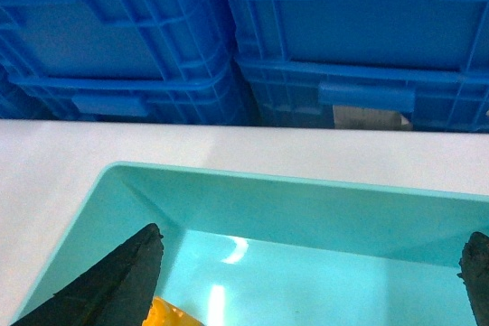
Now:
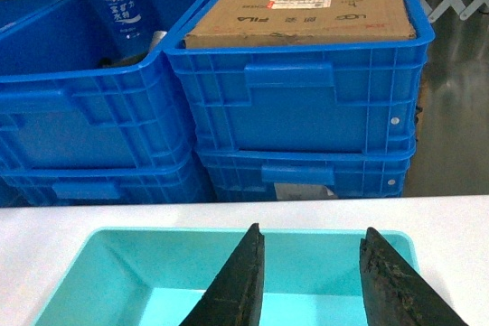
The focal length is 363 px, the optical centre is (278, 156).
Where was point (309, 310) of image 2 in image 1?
[377, 277]
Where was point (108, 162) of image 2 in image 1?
[131, 72]
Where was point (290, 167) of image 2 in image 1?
[357, 87]
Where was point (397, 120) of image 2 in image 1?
out of view
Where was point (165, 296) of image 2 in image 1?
[199, 241]
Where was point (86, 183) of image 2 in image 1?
[108, 97]
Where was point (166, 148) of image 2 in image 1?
[199, 56]
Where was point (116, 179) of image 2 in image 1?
[141, 93]
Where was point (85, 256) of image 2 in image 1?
[97, 198]
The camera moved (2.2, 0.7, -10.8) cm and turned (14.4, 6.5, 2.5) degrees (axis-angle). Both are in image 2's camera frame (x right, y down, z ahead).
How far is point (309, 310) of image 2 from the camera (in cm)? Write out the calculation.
Match in image 1: (377, 277)
Lens distortion: small
Corrected for the turn = (377, 277) rotated by (-14.4, -6.5, -2.5) degrees = (351, 381)
Shift in y = 381 - 310 = 71 px
Pixels from centre = 381 - 156 = 225 px
Depth = (focal length * move down - pixels from centre * move ahead) / shift = (363 * 0.7 - 225 * (-10.8)) / 71 = (254.1 - (-2430)) / 71 = 2684.1 / 71 = 37.8 cm
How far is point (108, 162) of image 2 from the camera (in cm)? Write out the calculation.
Match in image 1: (131, 72)
Lens distortion: small
Corrected for the turn = (131, 72) rotated by (-14.4, -6.5, -2.5) degrees = (83, 170)
Shift in x = 83 - 108 = -25 px
Pixels from centre = 83 - 278 = -195 px
Depth = (focal length * move right - pixels from centre * move ahead) / shift = (363 * 2.2 - (-195) * (-10.8)) / (-25) = (798.6 - 2106) / (-25) = -1307.4 / (-25) = 52.3 cm
